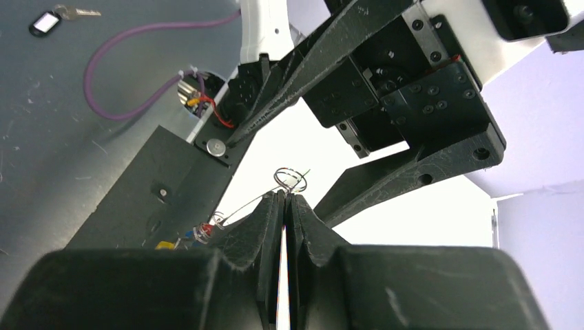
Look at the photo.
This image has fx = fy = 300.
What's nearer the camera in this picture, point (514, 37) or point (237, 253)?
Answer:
Depth-wise, of point (514, 37) and point (237, 253), the nearer is point (237, 253).
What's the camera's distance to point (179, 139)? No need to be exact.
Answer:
The depth of point (179, 139) is 447 millimeters.
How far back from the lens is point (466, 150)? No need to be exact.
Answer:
In this image, the depth of point (466, 150) is roughly 160 millimeters.
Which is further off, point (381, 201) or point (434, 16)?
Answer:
Between point (381, 201) and point (434, 16), the more distant from the lens is point (381, 201).
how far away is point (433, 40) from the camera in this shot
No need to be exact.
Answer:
The depth of point (433, 40) is 152 millimeters.
